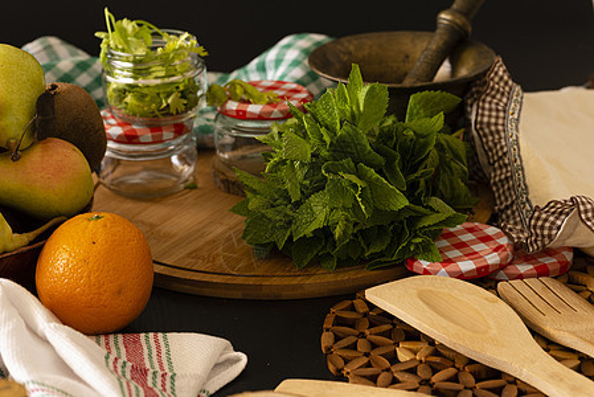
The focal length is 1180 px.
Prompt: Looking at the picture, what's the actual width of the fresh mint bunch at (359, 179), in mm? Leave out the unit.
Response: 173

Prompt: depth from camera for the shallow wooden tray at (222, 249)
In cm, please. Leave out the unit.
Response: 90.8

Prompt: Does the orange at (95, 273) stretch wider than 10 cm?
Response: No.

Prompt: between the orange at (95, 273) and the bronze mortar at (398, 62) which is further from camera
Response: bronze mortar

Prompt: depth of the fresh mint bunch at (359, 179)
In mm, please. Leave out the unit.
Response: 831

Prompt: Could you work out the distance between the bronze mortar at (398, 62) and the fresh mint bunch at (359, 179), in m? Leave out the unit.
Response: 0.261

